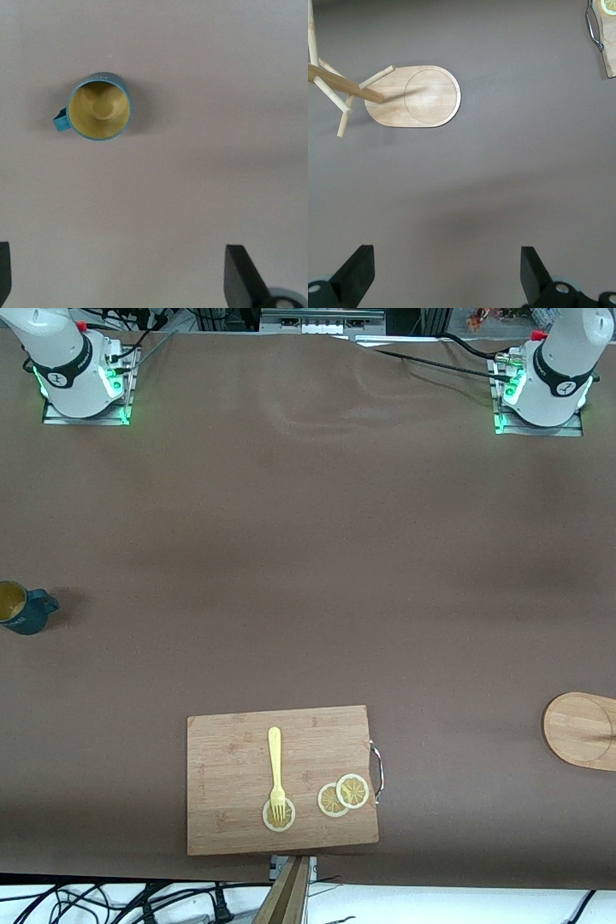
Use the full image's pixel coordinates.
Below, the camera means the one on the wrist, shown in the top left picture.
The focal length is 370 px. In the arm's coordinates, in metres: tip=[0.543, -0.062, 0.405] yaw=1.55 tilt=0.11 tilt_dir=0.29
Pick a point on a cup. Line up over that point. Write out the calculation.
Cup: pixel (98, 108)
Going straight down, the gripper lands at: (125, 99)
Offset right in the picture ≈ -0.042 m
Offset up in the picture ≈ -0.013 m
Picture right, in the arm's axes = (cos(yaw), sin(yaw)) = (cos(1.55), sin(1.55)) = (0.021, 1.000)
Picture up, in the arm's axes = (-sin(yaw), cos(yaw)) = (-1.000, 0.021)
Move = offset right · picture right + offset up · picture up = -0.042 · (0.021, 1.000) + (-0.013) · (-1.000, 0.021) = (0.012, -0.042) m
Target = tip + move = (0.543, -0.062) + (0.012, -0.042) = (0.555, -0.104) m
Length of the move = √(0.012² + (-0.042)²) = 0.044 m
Lined up before moving (within 0.02 m)? 0.044 ≥ 0.02, so no
